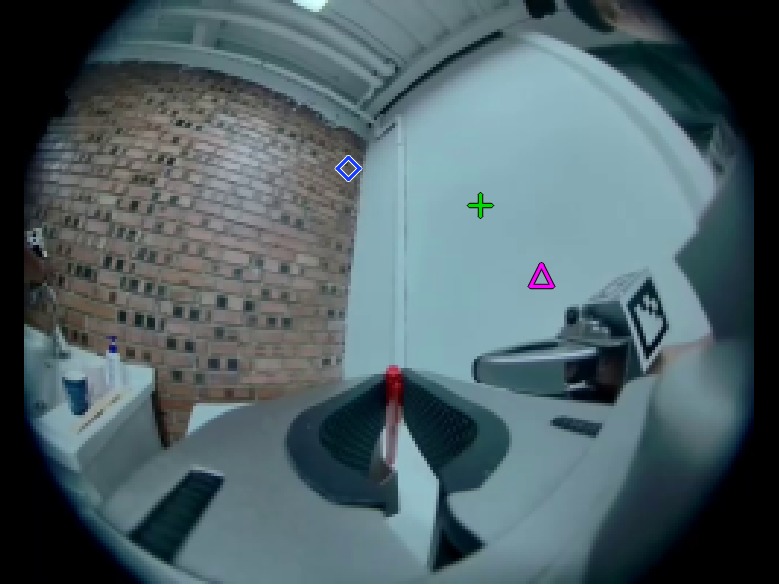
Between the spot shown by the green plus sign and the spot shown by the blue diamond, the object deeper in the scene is the spot shown by the blue diamond.
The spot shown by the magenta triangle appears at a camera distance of 331 mm.
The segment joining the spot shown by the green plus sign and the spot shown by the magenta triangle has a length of 274 mm.
